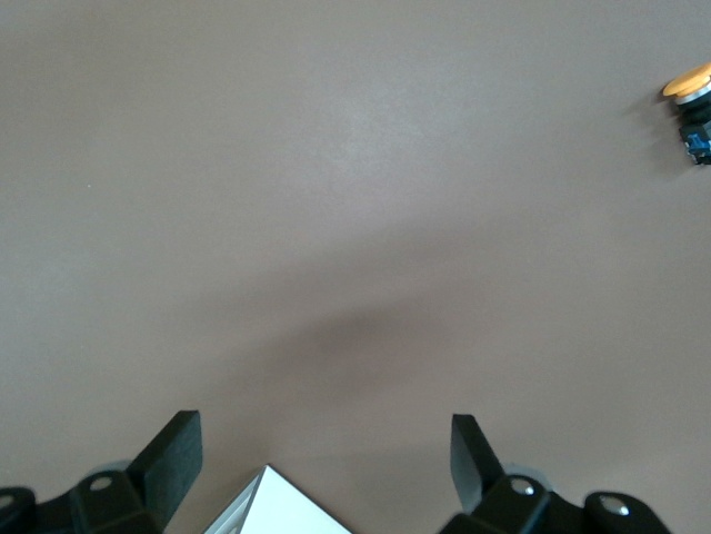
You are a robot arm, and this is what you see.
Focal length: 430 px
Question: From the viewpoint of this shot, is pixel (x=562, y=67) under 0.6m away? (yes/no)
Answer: Yes.

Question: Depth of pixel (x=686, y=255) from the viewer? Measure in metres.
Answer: About 0.41m.

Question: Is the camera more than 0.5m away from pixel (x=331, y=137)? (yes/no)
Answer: No.

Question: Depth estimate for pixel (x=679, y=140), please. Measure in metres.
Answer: About 0.39m.

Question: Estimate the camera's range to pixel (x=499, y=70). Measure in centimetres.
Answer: About 38cm.

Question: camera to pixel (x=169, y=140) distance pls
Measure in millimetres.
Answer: About 404mm.

